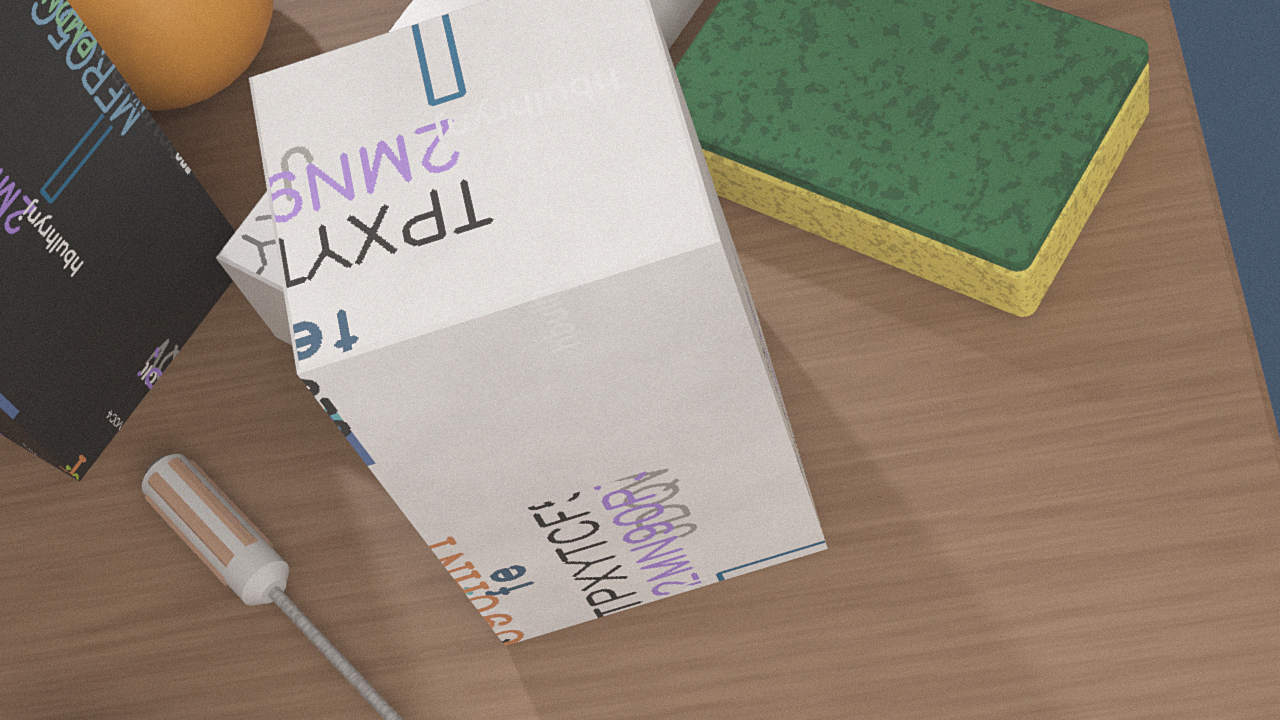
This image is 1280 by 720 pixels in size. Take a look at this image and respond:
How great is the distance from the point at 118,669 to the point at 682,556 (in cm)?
13.6

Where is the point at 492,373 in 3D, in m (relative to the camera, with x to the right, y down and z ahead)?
(-0.025, 0.002, 0.363)

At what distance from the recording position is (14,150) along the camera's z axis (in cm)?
44.1

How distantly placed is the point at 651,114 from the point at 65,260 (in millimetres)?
172

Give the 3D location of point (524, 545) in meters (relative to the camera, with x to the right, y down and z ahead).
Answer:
(-0.023, 0.037, 0.421)

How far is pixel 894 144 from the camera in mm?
469

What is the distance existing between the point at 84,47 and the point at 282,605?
0.423 feet

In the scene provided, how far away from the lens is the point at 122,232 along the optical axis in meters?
0.480

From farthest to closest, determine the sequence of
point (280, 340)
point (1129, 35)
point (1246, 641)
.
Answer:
point (280, 340), point (1129, 35), point (1246, 641)

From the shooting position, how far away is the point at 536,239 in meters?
0.351

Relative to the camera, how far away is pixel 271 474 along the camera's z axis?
0.495 m

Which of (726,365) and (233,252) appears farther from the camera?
(233,252)

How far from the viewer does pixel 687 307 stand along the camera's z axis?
0.359 meters

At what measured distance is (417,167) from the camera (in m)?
0.363

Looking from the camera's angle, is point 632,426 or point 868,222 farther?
point 868,222

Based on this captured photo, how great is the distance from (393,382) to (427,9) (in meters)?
0.166

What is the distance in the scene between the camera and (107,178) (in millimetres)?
469
